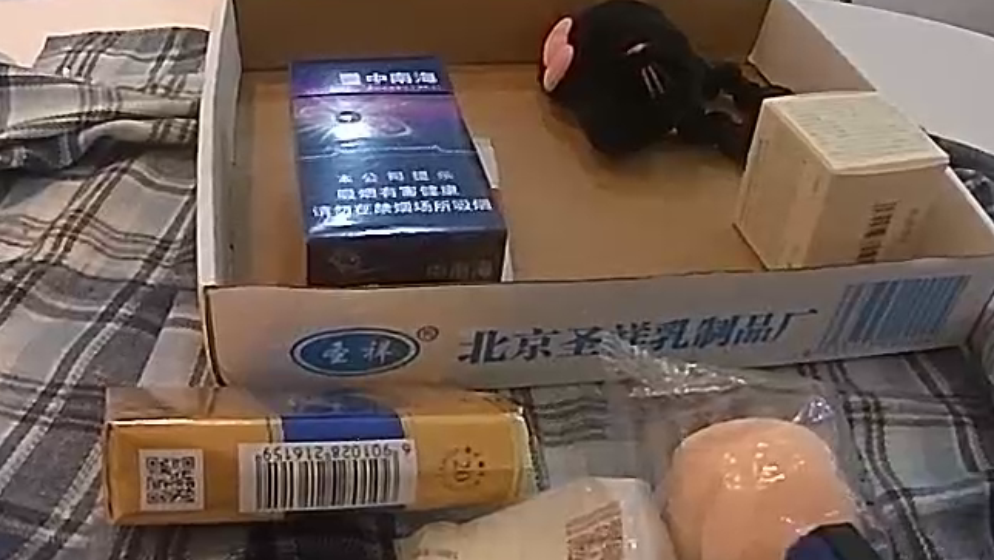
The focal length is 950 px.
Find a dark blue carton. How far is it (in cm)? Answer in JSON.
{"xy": [402, 207], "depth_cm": 23.8}
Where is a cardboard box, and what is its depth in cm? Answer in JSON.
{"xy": [839, 185], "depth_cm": 25.9}
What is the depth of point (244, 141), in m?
0.337
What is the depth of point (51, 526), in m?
0.207
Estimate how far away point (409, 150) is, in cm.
25.9
